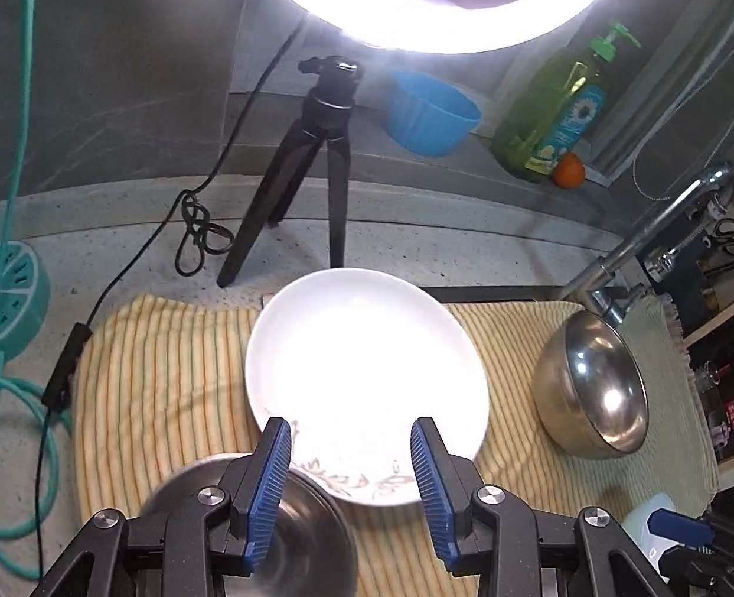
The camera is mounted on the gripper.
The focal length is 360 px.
Between the white plate seen at (364,372) and the striped cloth seen at (156,364), the greater distance from the camera belongs to the white plate.
The surface at (547,258) lies at roughly 549 millimetres from the camera.
From the viewpoint of this photo, the black tripod seen at (310,152) is 234 millimetres away.
Comparing the surface at (528,146) and the surface at (352,444), the smaller distance from the camera belongs to the surface at (352,444).
The depth at the surface at (105,214) is 285 millimetres.
The distance from the striped cloth seen at (156,364) to the white plate seen at (364,372) is 156 millimetres.
The camera is separated from the surface at (566,101) by 360 millimetres.
